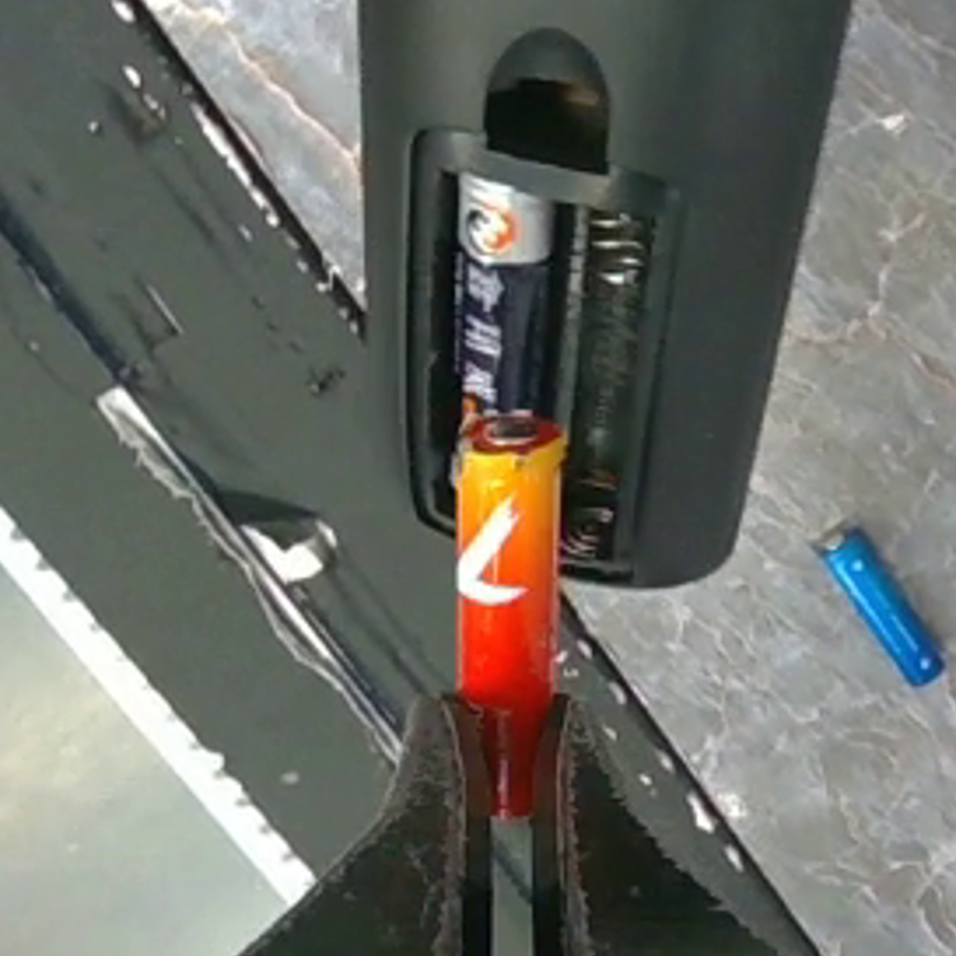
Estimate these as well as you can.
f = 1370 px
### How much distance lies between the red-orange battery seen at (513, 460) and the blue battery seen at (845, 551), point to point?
20.8 centimetres

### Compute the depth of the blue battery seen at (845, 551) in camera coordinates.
32.2 centimetres

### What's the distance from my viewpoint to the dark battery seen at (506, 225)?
13.2 centimetres

